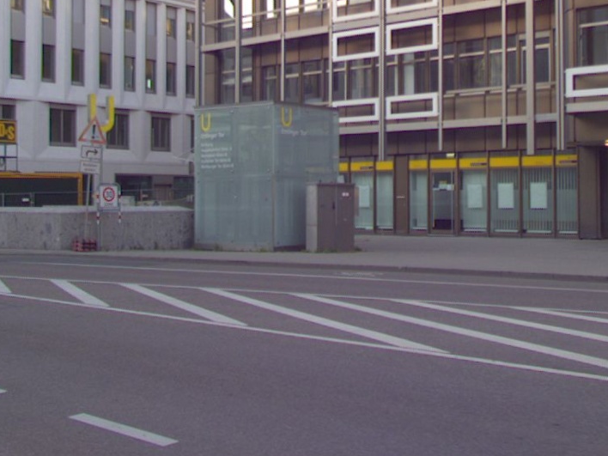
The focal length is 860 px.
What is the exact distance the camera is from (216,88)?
3900cm

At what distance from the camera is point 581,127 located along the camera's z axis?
25.7m

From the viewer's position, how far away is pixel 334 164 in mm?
25509

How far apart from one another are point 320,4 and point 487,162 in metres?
14.2

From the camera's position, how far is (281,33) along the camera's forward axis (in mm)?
35007

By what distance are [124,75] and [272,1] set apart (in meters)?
12.8

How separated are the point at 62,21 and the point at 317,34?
1724 centimetres

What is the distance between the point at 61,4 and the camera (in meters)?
44.5

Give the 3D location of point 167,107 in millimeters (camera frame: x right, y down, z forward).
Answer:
(-7894, -6822, 49712)

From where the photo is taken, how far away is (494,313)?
10.5 meters

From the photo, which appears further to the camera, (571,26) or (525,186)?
(525,186)

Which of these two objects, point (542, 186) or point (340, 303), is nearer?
point (340, 303)

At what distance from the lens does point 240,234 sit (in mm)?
24486

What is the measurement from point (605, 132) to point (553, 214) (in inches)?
178

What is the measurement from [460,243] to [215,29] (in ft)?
53.0

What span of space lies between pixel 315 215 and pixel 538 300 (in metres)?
11.3

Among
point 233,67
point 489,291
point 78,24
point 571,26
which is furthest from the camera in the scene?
point 78,24

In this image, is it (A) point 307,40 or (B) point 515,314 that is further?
(A) point 307,40

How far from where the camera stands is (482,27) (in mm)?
30414

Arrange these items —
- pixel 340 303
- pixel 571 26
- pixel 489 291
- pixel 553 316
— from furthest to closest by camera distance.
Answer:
pixel 571 26
pixel 489 291
pixel 340 303
pixel 553 316

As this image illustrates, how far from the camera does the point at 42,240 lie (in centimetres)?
2363

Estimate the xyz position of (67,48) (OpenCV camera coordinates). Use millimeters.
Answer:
(-12410, -9171, 44802)

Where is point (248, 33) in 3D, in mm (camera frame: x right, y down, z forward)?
(-2686, -9242, 41336)
